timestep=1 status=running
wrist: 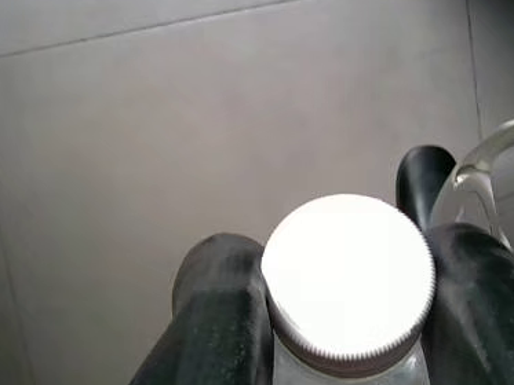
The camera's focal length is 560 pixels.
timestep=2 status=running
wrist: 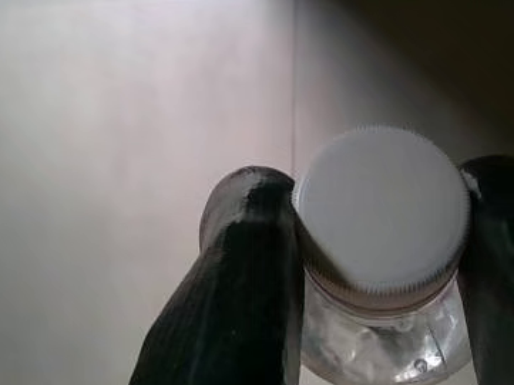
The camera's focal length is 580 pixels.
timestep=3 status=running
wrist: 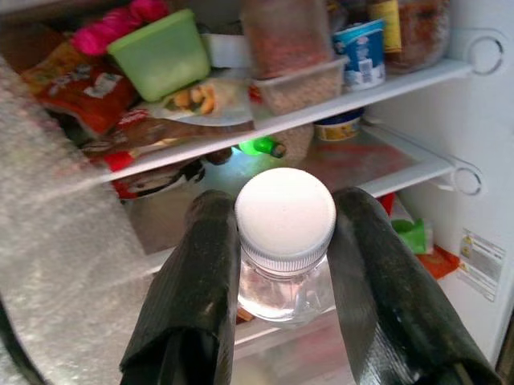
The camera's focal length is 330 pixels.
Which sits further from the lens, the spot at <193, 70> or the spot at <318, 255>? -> The spot at <193, 70>
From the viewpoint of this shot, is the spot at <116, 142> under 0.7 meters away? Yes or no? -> Yes
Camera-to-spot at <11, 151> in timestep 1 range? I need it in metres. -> 0.710 meters
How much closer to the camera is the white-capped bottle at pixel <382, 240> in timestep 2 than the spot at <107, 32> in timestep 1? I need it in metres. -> 0.585 meters
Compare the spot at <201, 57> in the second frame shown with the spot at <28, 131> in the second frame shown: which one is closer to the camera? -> The spot at <201, 57> in the second frame shown
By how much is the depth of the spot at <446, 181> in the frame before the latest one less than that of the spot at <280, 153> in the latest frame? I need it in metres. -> 0.568 meters
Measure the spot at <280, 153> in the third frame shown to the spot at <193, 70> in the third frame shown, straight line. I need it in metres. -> 0.300 meters
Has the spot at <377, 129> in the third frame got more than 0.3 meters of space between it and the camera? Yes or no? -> Yes
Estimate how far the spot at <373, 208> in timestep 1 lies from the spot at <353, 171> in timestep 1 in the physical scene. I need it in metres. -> 0.538 meters
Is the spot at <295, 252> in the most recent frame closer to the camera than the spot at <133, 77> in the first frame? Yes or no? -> Yes
